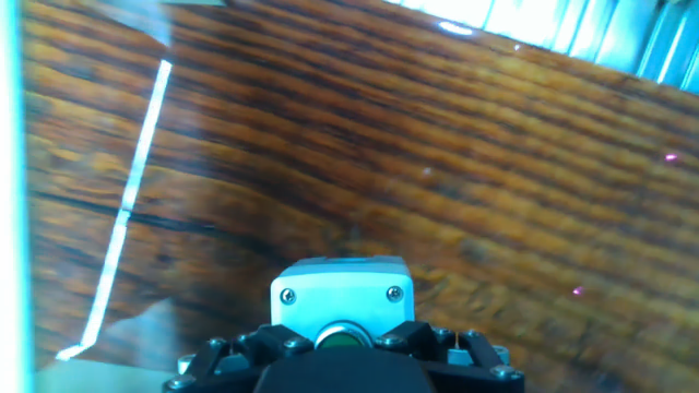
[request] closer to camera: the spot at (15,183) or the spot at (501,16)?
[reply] spot at (501,16)
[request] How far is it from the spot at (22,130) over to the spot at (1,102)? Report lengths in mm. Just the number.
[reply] 39
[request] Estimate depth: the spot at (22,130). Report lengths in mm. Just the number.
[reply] 522
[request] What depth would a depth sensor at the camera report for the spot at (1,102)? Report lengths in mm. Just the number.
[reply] 523
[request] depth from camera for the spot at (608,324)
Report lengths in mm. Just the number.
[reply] 463
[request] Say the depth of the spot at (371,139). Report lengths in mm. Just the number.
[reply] 478
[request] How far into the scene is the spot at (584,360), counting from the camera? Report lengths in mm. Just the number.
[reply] 469
